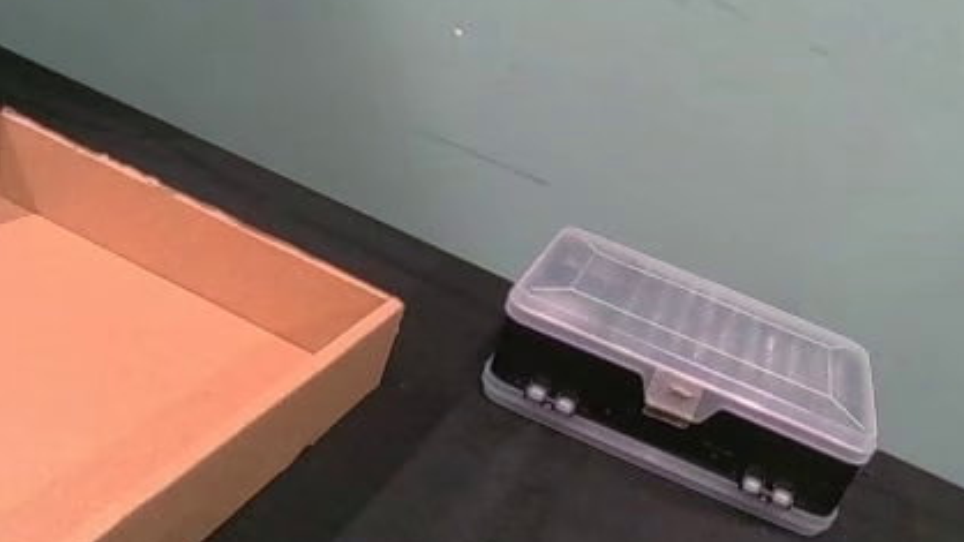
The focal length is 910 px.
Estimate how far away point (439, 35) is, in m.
0.721
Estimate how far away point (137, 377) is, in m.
0.319
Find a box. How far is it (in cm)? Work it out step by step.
Location: (693, 372)
Endpoints: (506, 303), (871, 457)
Apparent size = sqrt((871 - 506)^2 + (457 - 303)^2) = 396 px
Real size: about 15.1 cm
Distance = focal length * real size / apparent size = 910 * 15.1 / 396 = 34.7 cm
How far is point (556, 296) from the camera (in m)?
0.361
